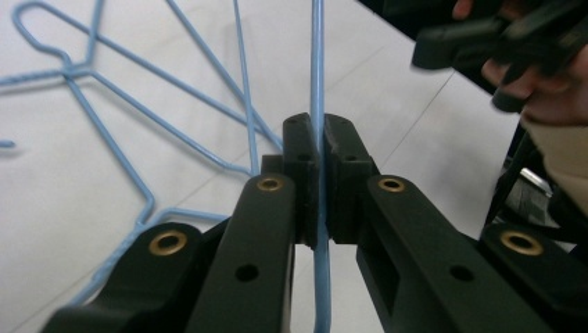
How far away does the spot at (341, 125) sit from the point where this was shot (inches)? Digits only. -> 4.3
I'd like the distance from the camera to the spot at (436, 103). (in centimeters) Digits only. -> 36.7
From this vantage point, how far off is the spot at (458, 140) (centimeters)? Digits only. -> 33.9
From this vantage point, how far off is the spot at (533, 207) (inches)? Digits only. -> 54.4
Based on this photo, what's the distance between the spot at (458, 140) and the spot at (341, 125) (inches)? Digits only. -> 11.3
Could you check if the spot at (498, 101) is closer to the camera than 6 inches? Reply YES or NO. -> NO
